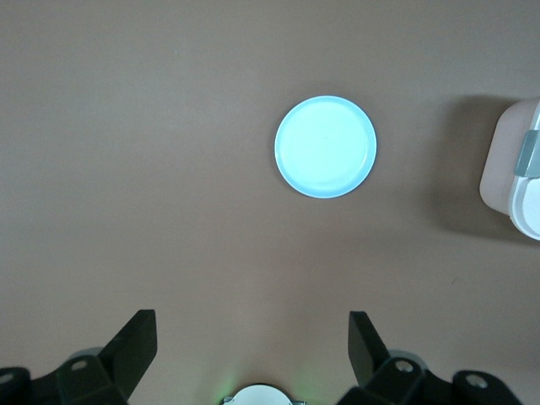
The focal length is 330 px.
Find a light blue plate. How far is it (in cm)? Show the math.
Position in the image: (325, 148)
Opposite edges: (325, 96), (325, 197)
Size in the image = 197 - 96 = 101 px
True size: about 18.4 cm
Depth = focal length * true size / size in the image = 330 * 18.4 / 101 = 60.1 cm
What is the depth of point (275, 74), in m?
0.595
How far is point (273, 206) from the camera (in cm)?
64.4
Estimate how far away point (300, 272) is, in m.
0.667
